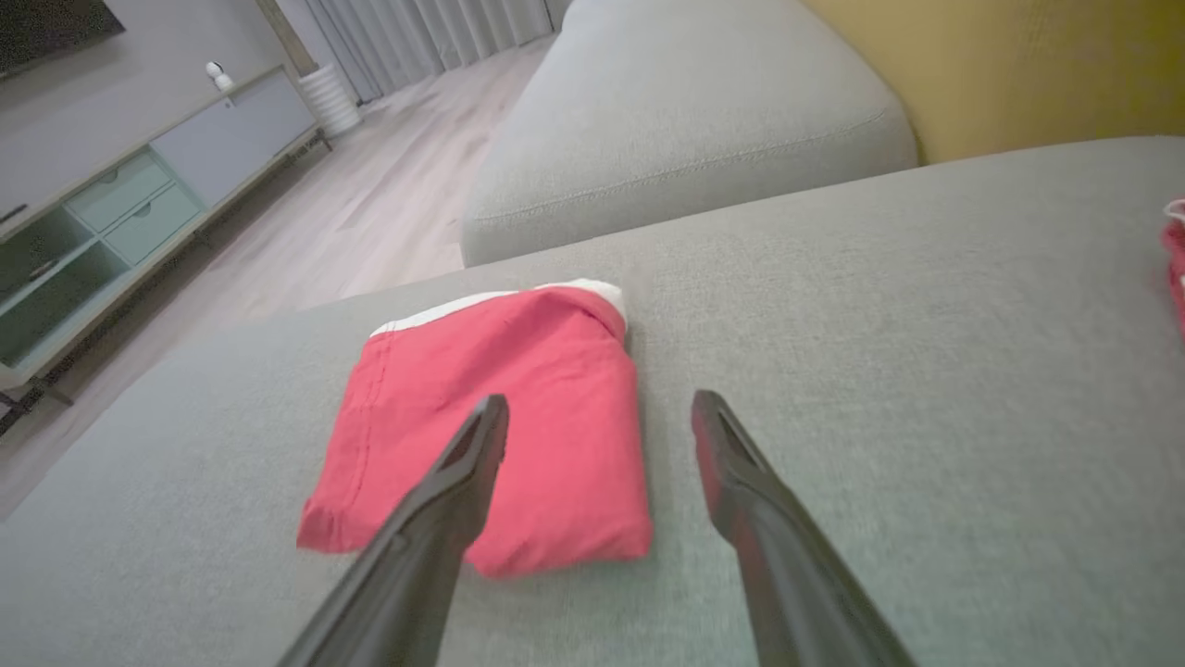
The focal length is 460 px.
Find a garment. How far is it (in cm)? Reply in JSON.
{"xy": [529, 346], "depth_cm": 23.4}
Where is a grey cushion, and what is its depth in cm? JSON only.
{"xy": [705, 105], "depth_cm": 54.4}
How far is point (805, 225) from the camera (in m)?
0.301
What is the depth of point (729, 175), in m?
0.500
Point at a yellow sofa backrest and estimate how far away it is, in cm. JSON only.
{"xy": [1014, 72], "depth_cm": 36.7}
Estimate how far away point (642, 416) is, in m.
0.230
